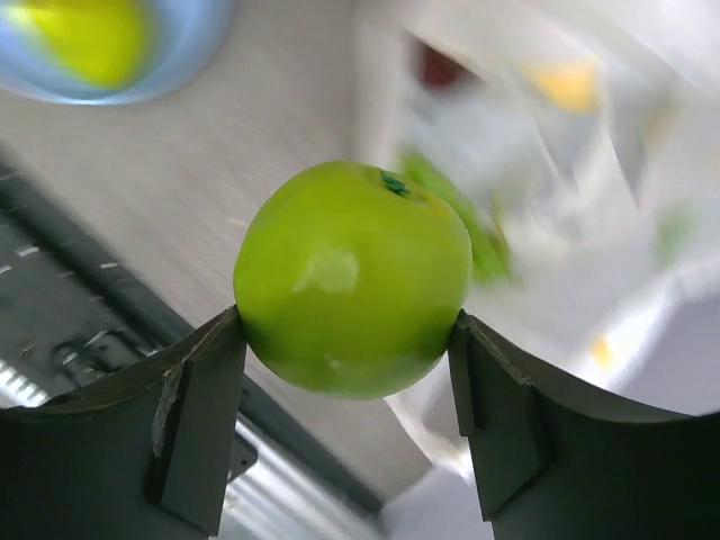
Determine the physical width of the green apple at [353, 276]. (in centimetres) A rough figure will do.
7cm.
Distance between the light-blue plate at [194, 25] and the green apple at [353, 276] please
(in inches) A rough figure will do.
11in.
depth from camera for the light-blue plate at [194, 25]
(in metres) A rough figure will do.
0.31m.
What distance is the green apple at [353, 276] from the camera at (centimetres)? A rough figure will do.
11cm.
